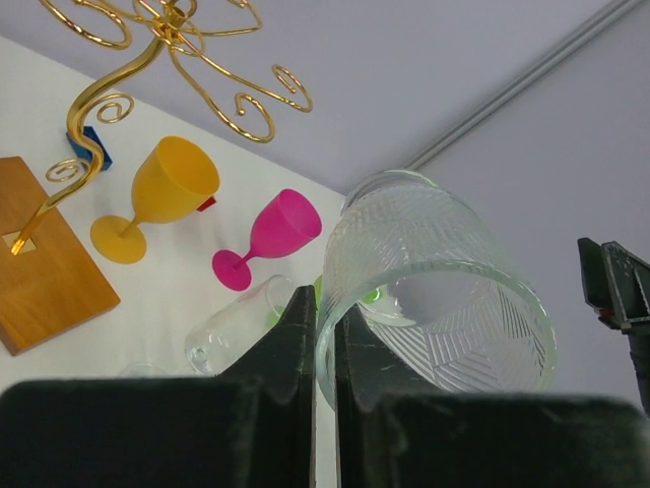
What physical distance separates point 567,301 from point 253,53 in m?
0.747

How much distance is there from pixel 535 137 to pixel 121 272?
2.826 feet

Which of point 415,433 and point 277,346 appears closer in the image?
point 415,433

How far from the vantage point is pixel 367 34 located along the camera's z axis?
0.793 m

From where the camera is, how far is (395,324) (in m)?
0.169

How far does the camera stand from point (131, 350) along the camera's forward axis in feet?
1.669

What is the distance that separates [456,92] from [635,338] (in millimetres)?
675

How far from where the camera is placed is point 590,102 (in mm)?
885

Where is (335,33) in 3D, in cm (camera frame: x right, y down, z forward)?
(1.9, -37.3, 77.4)

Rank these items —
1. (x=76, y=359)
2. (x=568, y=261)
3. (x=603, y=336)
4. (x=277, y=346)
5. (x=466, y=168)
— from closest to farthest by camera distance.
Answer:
(x=277, y=346) → (x=76, y=359) → (x=603, y=336) → (x=568, y=261) → (x=466, y=168)

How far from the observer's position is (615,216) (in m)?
0.816

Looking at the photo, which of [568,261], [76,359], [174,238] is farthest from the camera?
[568,261]

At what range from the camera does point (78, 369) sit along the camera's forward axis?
455 millimetres

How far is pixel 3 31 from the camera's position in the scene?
2.033 ft

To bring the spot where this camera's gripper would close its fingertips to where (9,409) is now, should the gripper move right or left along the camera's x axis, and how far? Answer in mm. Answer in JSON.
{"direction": "left", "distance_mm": 24}

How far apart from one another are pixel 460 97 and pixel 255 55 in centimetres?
48.6

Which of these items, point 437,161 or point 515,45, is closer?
point 515,45

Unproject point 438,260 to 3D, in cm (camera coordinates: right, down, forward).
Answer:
(3.0, 0.4, 11.5)

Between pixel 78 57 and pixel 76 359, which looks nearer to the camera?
pixel 76 359

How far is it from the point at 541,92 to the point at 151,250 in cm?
86.9

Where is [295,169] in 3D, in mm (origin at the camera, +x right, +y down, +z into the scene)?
(-71, -177, 1045)

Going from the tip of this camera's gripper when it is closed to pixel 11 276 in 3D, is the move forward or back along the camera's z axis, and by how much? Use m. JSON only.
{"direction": "forward", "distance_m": 0.288}

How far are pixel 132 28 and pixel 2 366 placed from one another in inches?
20.42

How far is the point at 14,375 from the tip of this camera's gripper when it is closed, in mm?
409

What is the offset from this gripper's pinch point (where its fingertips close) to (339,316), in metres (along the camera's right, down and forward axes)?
(0.004, -0.001, -0.038)

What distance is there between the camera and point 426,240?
12.5cm

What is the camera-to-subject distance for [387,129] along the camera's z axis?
40.12 inches
